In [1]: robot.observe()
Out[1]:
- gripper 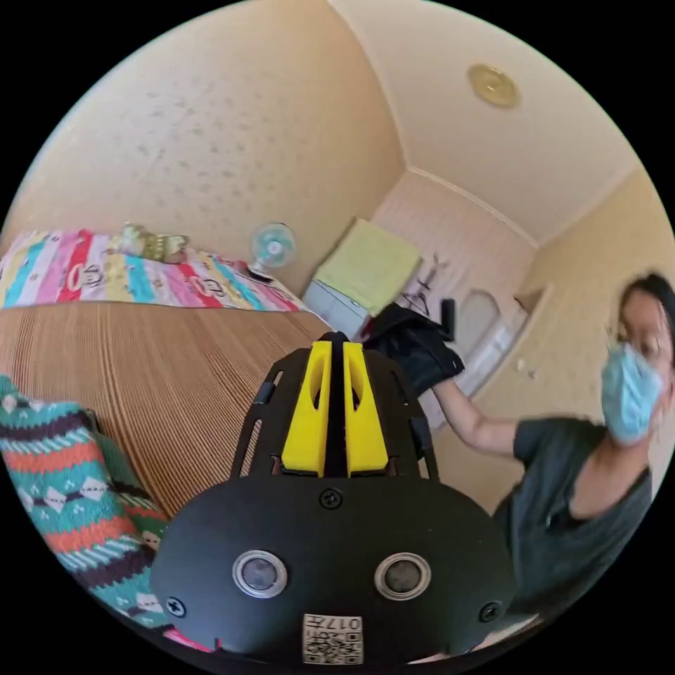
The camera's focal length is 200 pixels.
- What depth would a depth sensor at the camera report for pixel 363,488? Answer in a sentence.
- Pixel 363,488 sits about 5.0 centimetres away.
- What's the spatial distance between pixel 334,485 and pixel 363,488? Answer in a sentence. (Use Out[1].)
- They're about 0.9 centimetres apart.
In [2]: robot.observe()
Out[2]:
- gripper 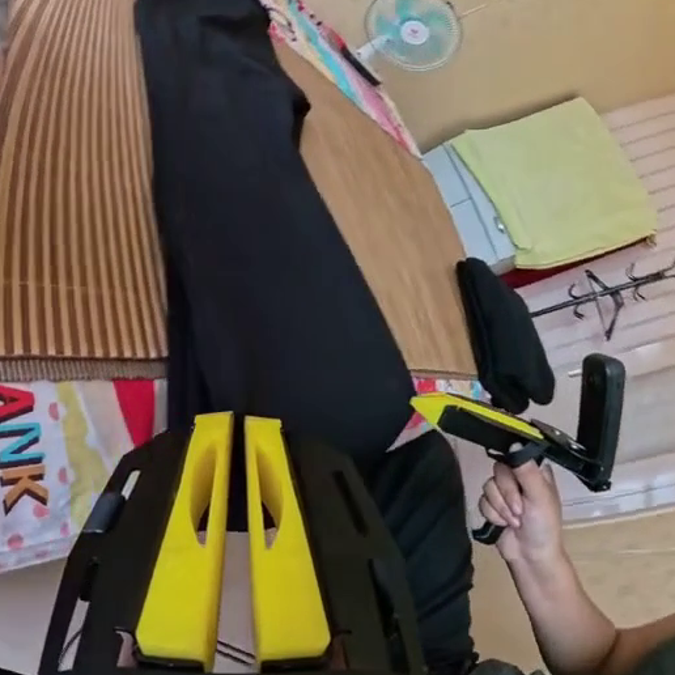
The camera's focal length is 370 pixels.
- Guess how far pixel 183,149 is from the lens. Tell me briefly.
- About 46.3 centimetres from the camera.
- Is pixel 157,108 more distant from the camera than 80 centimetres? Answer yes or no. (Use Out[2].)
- no
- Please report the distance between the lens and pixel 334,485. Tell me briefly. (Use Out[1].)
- 5.1 centimetres or so.
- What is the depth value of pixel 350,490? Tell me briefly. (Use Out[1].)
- 5.0 centimetres from the camera.
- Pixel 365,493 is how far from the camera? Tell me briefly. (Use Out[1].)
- 4.9 centimetres or so.
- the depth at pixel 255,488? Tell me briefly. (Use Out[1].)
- Depth: 4.8 centimetres.
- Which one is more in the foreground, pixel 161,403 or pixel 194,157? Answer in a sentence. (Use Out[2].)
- Pixel 161,403 is closer to the camera.
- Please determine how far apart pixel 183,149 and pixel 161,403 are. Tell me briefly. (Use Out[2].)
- Around 36.0 centimetres.
